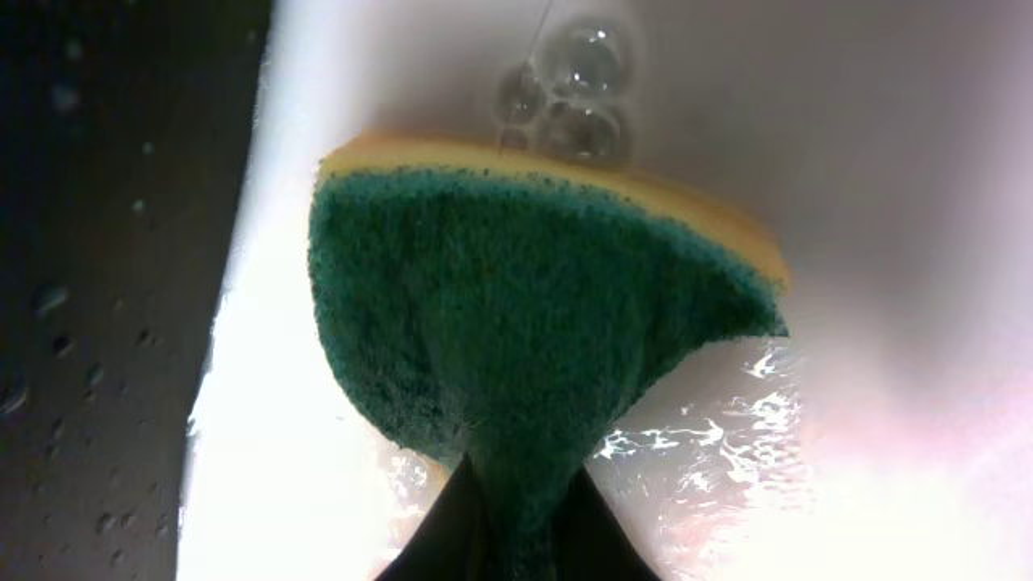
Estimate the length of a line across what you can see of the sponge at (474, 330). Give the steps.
Physical size ≈ 5.7 cm
Edges: (380, 430), (621, 176)
Size in pixels = √((621 − 380)² + (430 − 176)²) = 350 px
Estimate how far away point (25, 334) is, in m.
0.061
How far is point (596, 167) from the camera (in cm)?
7.9
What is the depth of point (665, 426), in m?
0.094
